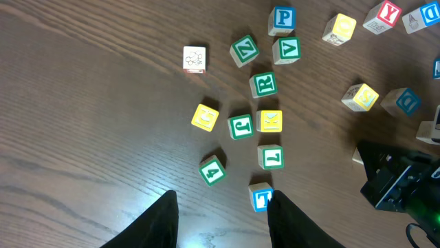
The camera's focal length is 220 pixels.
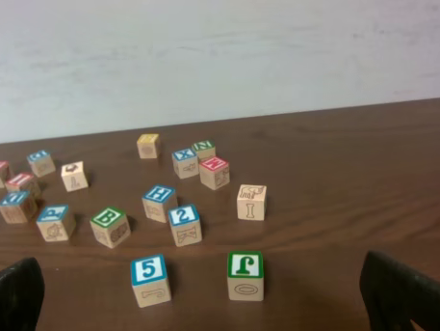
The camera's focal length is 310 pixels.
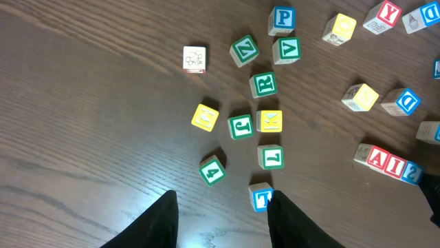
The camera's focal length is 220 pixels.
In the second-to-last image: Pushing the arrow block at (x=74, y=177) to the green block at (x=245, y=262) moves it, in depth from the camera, closer
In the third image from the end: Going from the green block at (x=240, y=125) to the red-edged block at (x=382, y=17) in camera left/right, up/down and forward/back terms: 0.21 m to the right, 0.15 m up and 0.01 m forward.
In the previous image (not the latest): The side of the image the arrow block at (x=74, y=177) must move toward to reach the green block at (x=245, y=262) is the right.
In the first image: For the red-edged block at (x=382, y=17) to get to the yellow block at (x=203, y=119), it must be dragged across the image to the left.
